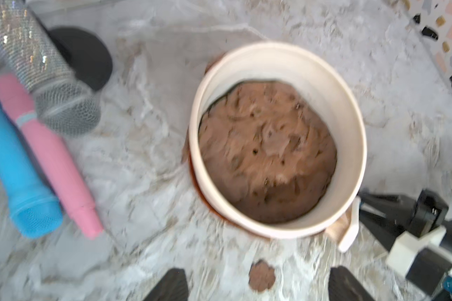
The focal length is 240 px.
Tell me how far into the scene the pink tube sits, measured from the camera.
31.8cm
